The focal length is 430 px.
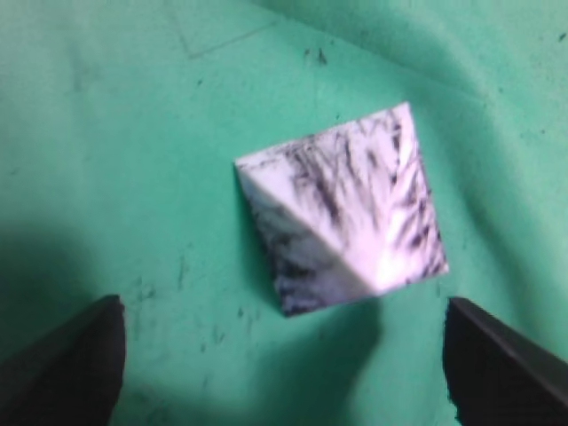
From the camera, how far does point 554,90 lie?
144 mm

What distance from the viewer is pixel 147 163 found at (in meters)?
0.150

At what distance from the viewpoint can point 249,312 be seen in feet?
0.527

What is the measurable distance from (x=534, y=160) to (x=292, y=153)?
0.270ft

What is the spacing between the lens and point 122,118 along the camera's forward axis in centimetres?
14.8

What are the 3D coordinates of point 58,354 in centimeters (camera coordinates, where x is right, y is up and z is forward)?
(-4.4, -3.1, 8.5)

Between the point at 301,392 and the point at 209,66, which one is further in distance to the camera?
the point at 301,392

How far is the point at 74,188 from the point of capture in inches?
5.99

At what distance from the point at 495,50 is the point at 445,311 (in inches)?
3.59

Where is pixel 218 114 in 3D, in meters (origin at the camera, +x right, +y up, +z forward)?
(-0.023, 0.028, 0.147)

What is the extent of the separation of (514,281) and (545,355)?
7.6cm

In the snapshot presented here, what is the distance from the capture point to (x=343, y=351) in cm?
16.3

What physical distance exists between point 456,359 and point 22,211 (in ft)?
0.480

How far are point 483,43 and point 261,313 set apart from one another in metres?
0.119

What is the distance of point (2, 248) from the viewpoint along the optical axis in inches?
6.15

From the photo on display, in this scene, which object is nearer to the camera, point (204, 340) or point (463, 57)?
point (463, 57)

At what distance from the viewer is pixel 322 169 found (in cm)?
12.9

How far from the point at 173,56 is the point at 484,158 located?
109 mm

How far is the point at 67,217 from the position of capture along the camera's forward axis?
154 mm

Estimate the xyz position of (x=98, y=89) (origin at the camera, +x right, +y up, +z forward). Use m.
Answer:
(-0.063, 0.036, 0.146)

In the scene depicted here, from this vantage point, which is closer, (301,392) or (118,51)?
(118,51)
